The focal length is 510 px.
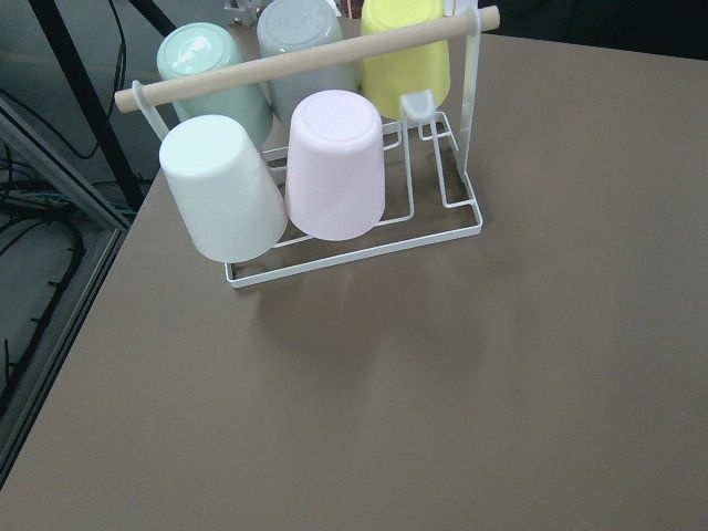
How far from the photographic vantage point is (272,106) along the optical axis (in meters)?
0.417

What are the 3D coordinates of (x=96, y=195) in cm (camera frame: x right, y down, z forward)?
(-63.6, -18.1, 126.8)

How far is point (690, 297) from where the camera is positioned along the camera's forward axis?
0.409 metres

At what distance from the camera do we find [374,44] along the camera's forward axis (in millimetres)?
322

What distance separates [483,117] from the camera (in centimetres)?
50.2

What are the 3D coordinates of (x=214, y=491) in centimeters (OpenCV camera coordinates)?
(-10.6, 16.8, 38.6)

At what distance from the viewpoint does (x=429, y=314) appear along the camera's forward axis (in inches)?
16.77

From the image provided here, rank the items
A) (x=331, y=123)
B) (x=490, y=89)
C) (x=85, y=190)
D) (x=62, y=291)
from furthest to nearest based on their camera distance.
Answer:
1. (x=62, y=291)
2. (x=85, y=190)
3. (x=490, y=89)
4. (x=331, y=123)

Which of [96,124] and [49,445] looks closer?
[49,445]

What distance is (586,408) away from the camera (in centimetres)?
38.3

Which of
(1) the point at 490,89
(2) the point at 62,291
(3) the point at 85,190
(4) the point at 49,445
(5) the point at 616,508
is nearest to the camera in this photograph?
(5) the point at 616,508

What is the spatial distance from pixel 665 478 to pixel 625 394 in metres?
0.061

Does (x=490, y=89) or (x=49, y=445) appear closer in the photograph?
(x=49, y=445)

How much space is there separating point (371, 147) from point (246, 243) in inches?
4.33

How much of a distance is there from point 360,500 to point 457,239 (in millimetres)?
226

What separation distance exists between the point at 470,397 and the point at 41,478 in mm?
342

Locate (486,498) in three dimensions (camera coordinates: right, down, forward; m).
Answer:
(0.094, 0.164, 0.366)

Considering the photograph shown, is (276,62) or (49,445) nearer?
(276,62)

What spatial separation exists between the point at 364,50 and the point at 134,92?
145 mm

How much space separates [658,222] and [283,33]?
1.121 ft

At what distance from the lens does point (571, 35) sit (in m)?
0.578

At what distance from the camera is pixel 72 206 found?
1.381m

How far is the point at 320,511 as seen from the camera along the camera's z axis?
37.4 centimetres
